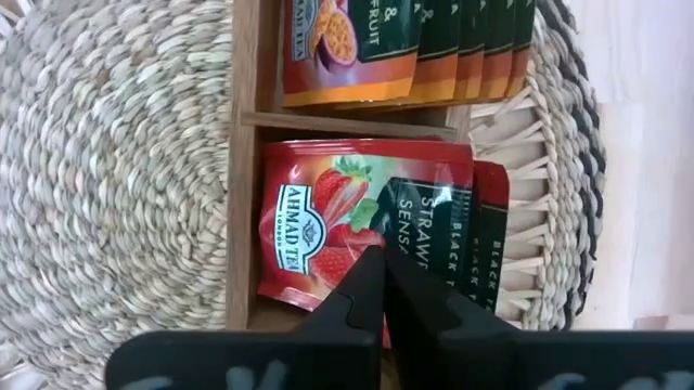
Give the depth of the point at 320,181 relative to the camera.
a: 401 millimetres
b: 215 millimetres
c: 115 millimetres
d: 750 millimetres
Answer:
c: 115 millimetres
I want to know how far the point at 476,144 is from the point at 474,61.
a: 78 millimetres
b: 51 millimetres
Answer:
a: 78 millimetres
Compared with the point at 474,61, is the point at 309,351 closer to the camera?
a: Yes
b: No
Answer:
a: Yes
